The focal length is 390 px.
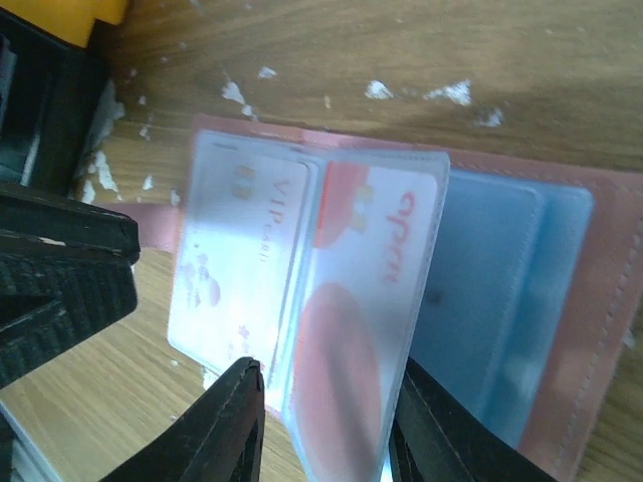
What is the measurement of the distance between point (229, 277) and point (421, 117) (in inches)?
3.48

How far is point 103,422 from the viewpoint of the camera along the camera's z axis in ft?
0.764

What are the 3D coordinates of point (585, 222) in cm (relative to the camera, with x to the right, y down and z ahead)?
(6.1, -0.5, 9.0)

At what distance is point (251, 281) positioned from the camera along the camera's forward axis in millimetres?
143

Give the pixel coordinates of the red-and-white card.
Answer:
(353,302)

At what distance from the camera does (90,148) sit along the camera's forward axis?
231 millimetres

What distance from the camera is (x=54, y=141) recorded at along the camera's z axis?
8.19 inches

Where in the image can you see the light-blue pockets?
[483,291]

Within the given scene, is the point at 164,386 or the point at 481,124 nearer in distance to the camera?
the point at 481,124

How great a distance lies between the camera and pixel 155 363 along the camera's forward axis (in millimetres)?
197

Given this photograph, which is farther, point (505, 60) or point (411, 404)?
point (505, 60)

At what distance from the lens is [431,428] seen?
6.5 centimetres

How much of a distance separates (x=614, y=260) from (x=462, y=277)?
0.110 feet

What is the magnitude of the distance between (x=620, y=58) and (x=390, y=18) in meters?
0.061

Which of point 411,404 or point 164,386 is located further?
point 164,386

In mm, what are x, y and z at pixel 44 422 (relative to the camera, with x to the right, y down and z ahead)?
(-205, 132, 287)

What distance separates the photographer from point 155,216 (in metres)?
0.192

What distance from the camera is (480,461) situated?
0.172 feet
